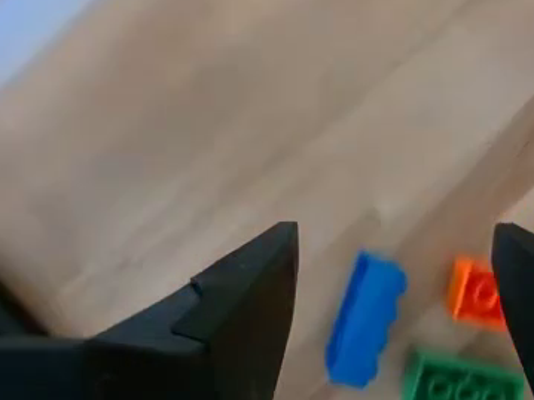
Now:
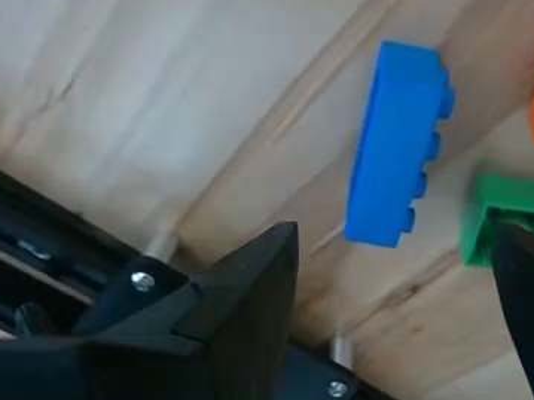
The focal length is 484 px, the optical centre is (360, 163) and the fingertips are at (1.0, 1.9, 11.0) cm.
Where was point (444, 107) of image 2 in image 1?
[401, 287]
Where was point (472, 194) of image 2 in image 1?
[409, 364]
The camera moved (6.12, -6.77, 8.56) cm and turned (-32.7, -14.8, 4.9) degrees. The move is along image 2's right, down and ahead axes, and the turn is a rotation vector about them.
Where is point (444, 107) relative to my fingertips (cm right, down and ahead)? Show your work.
In image 1: (401, 287)
Lens distortion: small
Without the rotation = (401, 287) rotated by (32.7, 14.8, -4.9) degrees = (538, -10)
Shift in y = -10 - 107 = -117 px
Pixels from centre = -10 - 163 = -173 px
Depth = (focal length × move down - pixels from centre × move ahead) / shift = (484 × (-6.77) - (-173) × 8.56) / (-117) = (-3276.68 - (-1480.88)) / (-117) = -1795.8 / (-117) = 15.3 cm
Right of the camera = (x - centre x) × depth / focal length = (444 - 360) × 15.3 / 484 = 2.7 cm
Down from the camera = (y - centre y) × depth / focal length = (107 - 163) × 15.3 / 484 = -1.8 cm
Offset = (right, down, depth) - fingertips = (2.7, -1.8, 15.3) - (1.0, 1.9, 11.0) = (1.7, -3.7, 4.3) cm
Between the fingers? no
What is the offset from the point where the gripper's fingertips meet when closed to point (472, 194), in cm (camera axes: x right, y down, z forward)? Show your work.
In image 1: (409, 364)
Lens distortion: small
Without the rotation = (409, 364) rotated by (32.7, 14.8, -4.9) degrees = (543, 68)
Shift in y = 68 - 194 = -126 px
Pixels from centre = 68 - 163 = -95 px
Depth = (focal length × move down - pixels from centre × move ahead) / shift = (484 × (-6.77) - (-95) × 8.56) / (-126) = (-3276.68 - (-813.2)) / (-126) = -2463.48 / (-126) = 19.6 cm
Right of the camera = (x - centre x) × depth / focal length = (472 - 360) × 19.6 / 484 = 4.5 cm
Down from the camera = (y - centre y) × depth / focal length = (194 - 163) × 19.6 / 484 = 1.3 cm
Offset = (right, down, depth) - fingertips = (4.5, 1.3, 19.6) - (1.0, 1.9, 11.0) = (3.5, -0.6, 8.6) cm
Between the fingers? no
